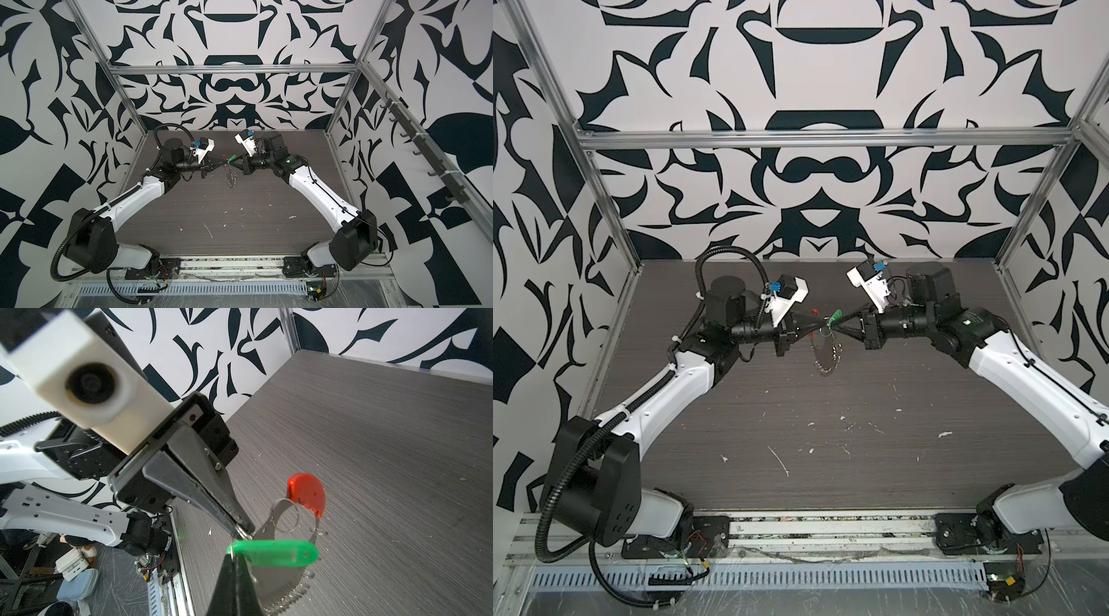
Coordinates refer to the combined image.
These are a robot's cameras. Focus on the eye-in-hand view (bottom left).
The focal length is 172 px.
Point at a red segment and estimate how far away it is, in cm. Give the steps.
Location: (307, 491)
Endpoints: (300, 505), (317, 479)
Apparent size = √((317 − 300)² + (505 − 479)²) = 31 px
Actual size ≈ 2.5 cm
Distance = focal length × actual size / apparent size = 172 × 2.5 / 31 = 13.9 cm
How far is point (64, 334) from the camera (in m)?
0.06
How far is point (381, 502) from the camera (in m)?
0.31
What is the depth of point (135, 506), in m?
0.13
